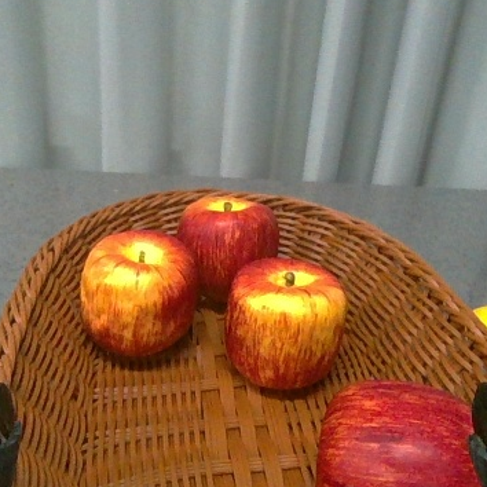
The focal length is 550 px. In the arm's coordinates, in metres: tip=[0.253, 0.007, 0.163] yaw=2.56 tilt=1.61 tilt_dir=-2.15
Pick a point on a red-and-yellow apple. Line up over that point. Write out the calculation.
Red-and-yellow apple: pixel (139, 281)
Where the gripper would land: below the picture
Gap right in the picture: about -0.030 m
Gap up in the picture: about 0.177 m
Picture right, in the arm's axes = (cos(yaw), sin(yaw)) = (cos(2.56), sin(2.56)) = (-0.836, 0.549)
Picture up, in the arm's axes = (-sin(yaw), cos(yaw)) = (-0.549, -0.836)
Move = gap right * picture right + gap up * picture up = -0.030 * (-0.836, 0.549) + 0.177 * (-0.549, -0.836) = (-0.072, -0.164) m
New position = tip + move = (0.253, 0.007) + (-0.072, -0.164) = (0.181, -0.157) m
Length of the move = sqrt((-0.072)^2 + (-0.164)^2) = 0.179 m
Lined up already (within 0.02 m)? 0.179 >= 0.02, so no
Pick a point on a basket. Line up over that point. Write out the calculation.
Basket: pixel (164, 484)
Where the gripper would land: below the picture
Gap right in the picture: about -0.014 m
Gap up in the picture: about 0.097 m
Picture right, in the arm's axes = (cos(yaw), sin(yaw)) = (cos(2.56), sin(2.56)) = (-0.836, 0.549)
Picture up, in the arm's axes = (-sin(yaw), cos(yaw)) = (-0.549, -0.836)
Move = gap right * picture right + gap up * picture up = -0.014 * (-0.836, 0.549) + 0.097 * (-0.549, -0.836) = (-0.042, -0.089) m
New position = tip + move = (0.253, 0.007) + (-0.042, -0.089) = (0.211, -0.082) m
Length of the move = sqrt((-0.042)^2 + (-0.089)^2) = 0.098 m
Lined up already (within 0.02 m)? 0.098 >= 0.02, so no
